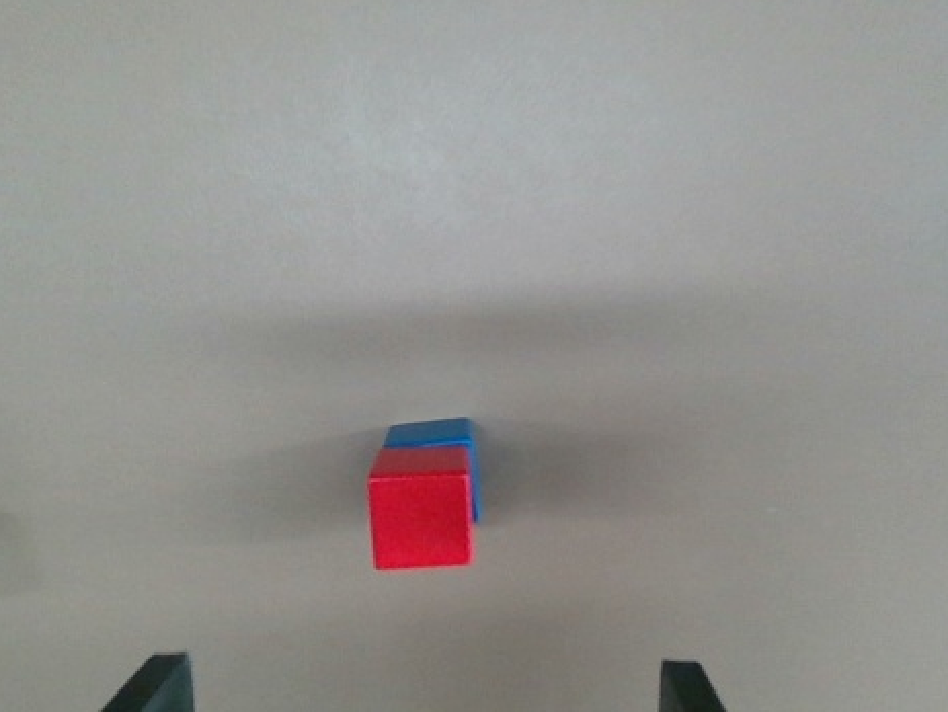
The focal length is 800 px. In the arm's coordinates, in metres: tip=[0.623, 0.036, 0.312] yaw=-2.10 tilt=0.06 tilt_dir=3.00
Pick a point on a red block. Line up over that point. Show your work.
Red block: at (419, 487)
Where the gripper would land: (450, 398)
Error right in the picture ≈ -0.014 m
Error up in the picture ≈ -0.024 m
Picture right, in the arm's axes = (cos(yaw), sin(yaw)) = (cos(-2.10), sin(-2.10)) = (-0.505, -0.863)
Picture up, in the arm's axes = (-sin(yaw), cos(yaw)) = (0.863, -0.505)
Move = error right * picture right + error up * picture up = -0.014 * (-0.505, -0.863) + (-0.024) * (0.863, -0.505) = (-0.014, 0.024) m
Target = tip + move = (0.623, 0.036) + (-0.014, 0.024) = (0.609, 0.060) m
Length of the move = sqrt((-0.014)^2 + 0.024^2) = 0.028 m
Lined up already (within 0.02 m)? 0.028 >= 0.02, so no
